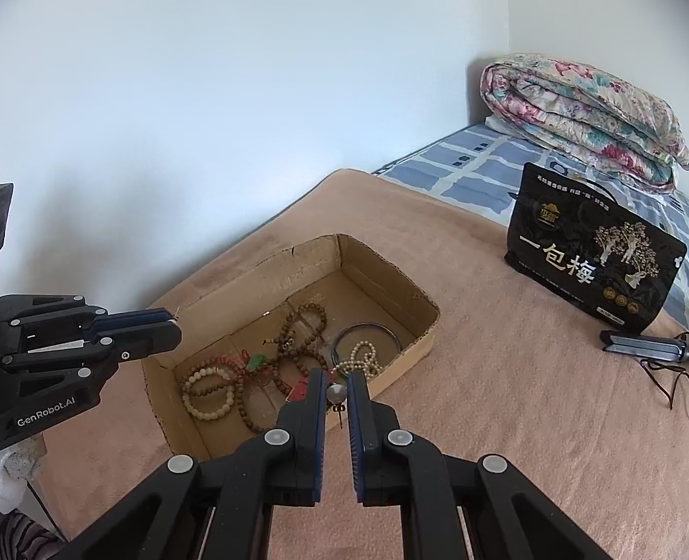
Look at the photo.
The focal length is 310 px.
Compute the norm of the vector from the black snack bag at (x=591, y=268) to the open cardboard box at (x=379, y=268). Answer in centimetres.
roughly 26.5 centimetres
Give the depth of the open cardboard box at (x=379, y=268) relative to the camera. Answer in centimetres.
roughly 33.0 centimetres
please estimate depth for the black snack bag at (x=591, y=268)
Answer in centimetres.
roughly 28.8 centimetres
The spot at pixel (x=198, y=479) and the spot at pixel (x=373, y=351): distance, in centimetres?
roughly 25.2 centimetres
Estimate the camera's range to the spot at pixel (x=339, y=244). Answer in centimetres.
roughly 36.9 centimetres
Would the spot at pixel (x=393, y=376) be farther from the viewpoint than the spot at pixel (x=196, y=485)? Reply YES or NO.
YES
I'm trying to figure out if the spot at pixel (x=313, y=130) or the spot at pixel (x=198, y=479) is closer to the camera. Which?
the spot at pixel (x=198, y=479)
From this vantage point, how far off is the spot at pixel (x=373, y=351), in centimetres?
roughly 30.2 centimetres
